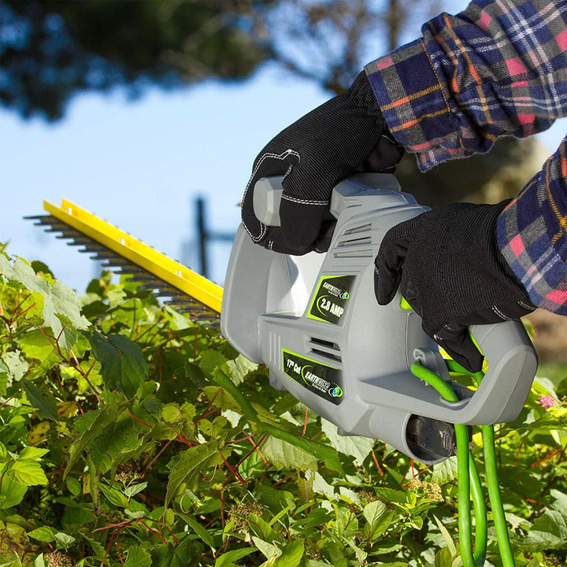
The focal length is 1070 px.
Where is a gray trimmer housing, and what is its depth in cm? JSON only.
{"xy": [355, 329], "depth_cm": 85.5}
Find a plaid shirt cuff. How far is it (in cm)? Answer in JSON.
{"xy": [415, 104], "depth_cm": 90.5}
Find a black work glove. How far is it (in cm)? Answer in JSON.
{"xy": [319, 166], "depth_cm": 90.4}
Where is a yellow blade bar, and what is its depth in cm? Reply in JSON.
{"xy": [138, 253], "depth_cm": 125.6}
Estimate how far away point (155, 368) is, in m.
1.03
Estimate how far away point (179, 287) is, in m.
1.22
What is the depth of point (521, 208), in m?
0.75
